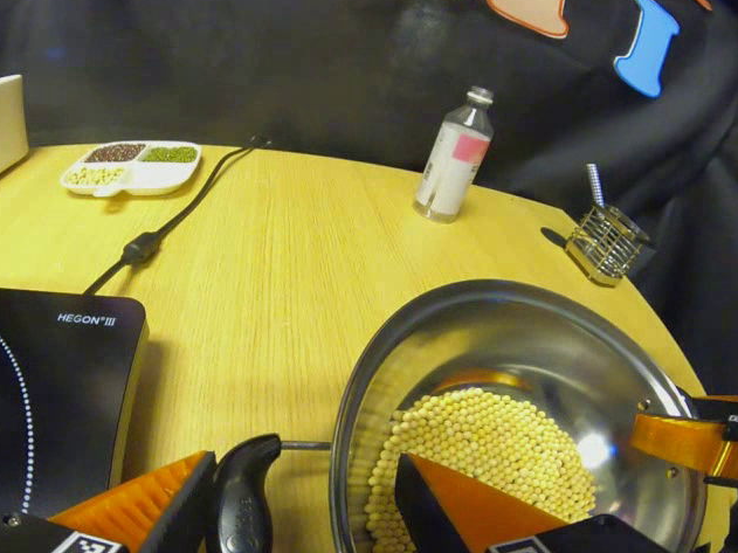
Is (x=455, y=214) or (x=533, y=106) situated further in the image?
(x=533, y=106)

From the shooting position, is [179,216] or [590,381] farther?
[179,216]

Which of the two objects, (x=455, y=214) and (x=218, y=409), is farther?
(x=455, y=214)

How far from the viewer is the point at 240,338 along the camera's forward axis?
0.738ft

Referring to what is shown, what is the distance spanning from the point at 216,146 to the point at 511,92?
455mm

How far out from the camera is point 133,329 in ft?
0.489

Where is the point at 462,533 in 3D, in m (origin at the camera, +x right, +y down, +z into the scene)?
(0.031, 0.081, 0.081)

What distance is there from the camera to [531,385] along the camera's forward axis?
0.764 feet

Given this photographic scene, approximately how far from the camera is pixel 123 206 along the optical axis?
308mm

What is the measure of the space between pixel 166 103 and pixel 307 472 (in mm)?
572

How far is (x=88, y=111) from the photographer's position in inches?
16.62

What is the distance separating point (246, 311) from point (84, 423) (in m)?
0.148

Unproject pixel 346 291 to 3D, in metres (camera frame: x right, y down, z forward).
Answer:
(-0.017, 0.013, 0.293)

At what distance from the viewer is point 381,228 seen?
391 millimetres

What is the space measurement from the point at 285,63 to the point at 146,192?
0.293m

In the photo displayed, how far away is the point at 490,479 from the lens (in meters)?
0.176

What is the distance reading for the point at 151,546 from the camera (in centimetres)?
5.9
